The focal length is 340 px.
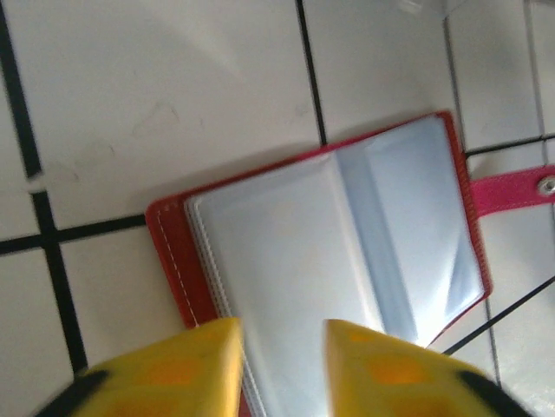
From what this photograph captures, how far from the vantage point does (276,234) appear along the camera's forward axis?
0.115 metres

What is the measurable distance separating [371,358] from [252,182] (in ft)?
0.215

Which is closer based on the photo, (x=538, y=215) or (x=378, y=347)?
(x=378, y=347)

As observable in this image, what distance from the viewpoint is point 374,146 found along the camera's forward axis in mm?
142

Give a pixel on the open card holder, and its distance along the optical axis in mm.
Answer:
(347, 234), 129 mm

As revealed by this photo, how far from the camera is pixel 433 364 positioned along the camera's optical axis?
0.066 meters

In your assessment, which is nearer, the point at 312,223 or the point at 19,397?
the point at 19,397

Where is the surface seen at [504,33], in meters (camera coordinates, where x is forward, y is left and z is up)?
(0.219, -0.147, 0.114)

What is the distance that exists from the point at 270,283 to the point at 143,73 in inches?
3.05

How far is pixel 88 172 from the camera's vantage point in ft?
0.317

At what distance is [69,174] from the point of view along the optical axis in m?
0.094

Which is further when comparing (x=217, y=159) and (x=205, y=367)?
(x=217, y=159)

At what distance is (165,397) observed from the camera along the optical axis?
5.8cm

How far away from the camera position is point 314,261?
0.399ft

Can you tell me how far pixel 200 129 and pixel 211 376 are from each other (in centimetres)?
7.8

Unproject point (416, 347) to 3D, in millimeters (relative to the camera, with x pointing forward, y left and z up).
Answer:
(74, -30, -29)

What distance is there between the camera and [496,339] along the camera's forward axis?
20.2 centimetres

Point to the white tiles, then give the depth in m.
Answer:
[156, 104], 0.107 m

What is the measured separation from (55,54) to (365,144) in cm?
11.0
